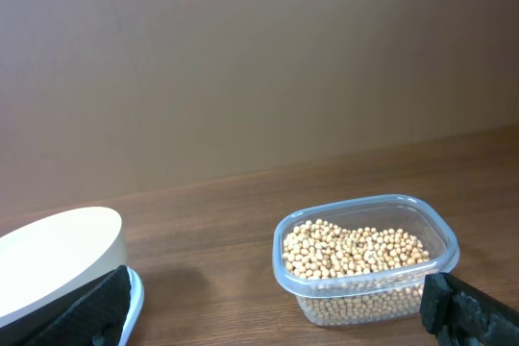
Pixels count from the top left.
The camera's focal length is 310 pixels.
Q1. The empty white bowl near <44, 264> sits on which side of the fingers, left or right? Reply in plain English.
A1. To grasp the empty white bowl near <44, 264>, the jaws have to slide left.

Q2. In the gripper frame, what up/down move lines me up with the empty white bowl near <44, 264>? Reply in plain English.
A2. The TCP, moving up or down in the gripper's own frame to center on the empty white bowl near <44, 264>, needs to go 18.0 cm down.

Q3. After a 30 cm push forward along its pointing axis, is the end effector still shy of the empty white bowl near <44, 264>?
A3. no

